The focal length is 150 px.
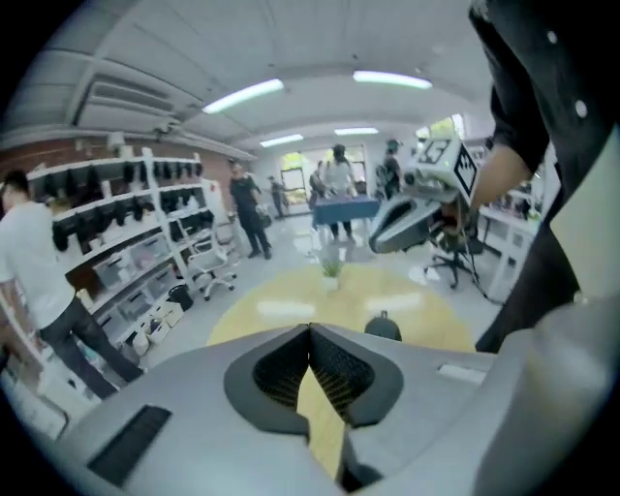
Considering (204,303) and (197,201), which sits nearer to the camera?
(204,303)

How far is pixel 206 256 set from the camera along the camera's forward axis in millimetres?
1524

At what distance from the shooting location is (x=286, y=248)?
2.906 m

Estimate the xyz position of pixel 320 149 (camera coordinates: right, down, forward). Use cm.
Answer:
(37.4, -382.0, 485.1)

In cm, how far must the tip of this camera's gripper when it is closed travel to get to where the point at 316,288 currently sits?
33.7

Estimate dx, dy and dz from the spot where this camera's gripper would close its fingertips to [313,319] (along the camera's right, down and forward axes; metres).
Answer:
(0.000, 0.111, 0.224)

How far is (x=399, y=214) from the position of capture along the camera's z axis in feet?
0.681

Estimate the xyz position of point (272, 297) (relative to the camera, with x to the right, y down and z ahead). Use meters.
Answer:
(-0.112, 0.140, 0.420)

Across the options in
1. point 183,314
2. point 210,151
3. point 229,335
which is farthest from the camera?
point 210,151

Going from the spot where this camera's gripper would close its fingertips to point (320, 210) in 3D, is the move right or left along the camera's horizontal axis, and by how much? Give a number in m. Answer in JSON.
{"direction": "right", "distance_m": 0.123}

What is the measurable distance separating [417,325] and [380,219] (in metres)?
0.258

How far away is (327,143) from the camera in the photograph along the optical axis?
483.7cm

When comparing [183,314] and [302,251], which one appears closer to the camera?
[183,314]

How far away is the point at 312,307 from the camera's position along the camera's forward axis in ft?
1.212

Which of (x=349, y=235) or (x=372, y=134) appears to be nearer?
(x=349, y=235)

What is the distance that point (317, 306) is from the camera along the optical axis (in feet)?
1.217

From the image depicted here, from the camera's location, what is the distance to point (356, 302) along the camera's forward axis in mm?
364

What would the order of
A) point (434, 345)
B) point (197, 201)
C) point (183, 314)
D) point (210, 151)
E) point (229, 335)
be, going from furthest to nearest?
point (210, 151), point (197, 201), point (183, 314), point (229, 335), point (434, 345)

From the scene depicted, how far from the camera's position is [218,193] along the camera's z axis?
279.4 cm

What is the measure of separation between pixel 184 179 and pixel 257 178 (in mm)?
3871

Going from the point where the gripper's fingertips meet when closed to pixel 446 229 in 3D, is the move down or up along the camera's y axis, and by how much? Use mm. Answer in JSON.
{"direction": "up", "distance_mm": 83}

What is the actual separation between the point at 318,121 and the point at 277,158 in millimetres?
2132

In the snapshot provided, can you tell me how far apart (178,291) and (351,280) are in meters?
2.017

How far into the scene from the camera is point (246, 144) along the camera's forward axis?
13.519ft

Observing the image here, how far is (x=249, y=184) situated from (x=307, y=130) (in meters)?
3.421

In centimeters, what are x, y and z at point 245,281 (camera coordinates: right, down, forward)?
(-92.3, 43.2, 197.4)

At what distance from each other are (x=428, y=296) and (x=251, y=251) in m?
3.028
